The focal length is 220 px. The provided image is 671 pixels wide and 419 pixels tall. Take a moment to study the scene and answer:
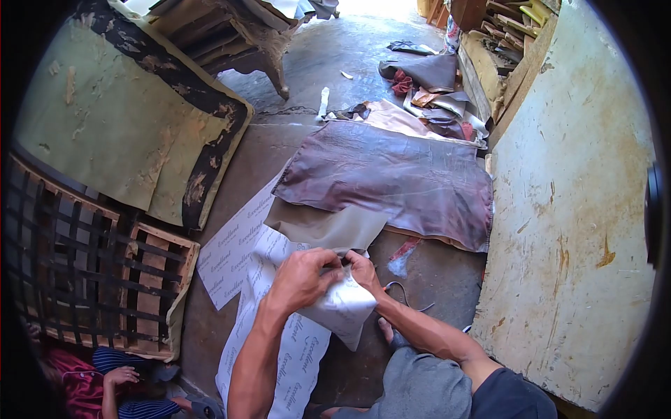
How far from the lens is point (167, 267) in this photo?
59.9cm

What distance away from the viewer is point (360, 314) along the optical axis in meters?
0.343

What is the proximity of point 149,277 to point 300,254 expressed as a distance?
641 millimetres

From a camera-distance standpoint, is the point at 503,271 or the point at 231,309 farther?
the point at 231,309

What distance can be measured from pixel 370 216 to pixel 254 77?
49.35 inches

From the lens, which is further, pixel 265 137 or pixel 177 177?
pixel 265 137

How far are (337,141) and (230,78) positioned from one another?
1286 millimetres

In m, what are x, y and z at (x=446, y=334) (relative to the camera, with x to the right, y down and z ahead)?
(0.202, 0.213, 0.298)

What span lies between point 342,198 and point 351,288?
12.68 inches

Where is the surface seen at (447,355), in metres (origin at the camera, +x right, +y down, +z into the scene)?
(0.210, 0.259, 0.288)

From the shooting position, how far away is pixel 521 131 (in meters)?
0.348

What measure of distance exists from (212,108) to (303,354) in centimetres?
87.0

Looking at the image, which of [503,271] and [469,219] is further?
[469,219]

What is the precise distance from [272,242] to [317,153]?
335 mm

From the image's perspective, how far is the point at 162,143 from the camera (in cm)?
53.2

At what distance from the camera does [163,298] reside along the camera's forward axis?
56.1 centimetres

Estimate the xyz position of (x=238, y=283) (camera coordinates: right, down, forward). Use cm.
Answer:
(-31.4, 22.9, 64.0)

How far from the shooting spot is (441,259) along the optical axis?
1.800 feet

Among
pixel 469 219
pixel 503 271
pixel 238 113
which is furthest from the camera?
pixel 238 113

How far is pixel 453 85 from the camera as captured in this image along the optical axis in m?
0.809

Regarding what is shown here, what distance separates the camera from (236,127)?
726 millimetres

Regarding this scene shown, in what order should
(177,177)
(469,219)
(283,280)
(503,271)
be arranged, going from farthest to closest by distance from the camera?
1. (177,177)
2. (469,219)
3. (503,271)
4. (283,280)

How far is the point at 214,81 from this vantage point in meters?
0.613
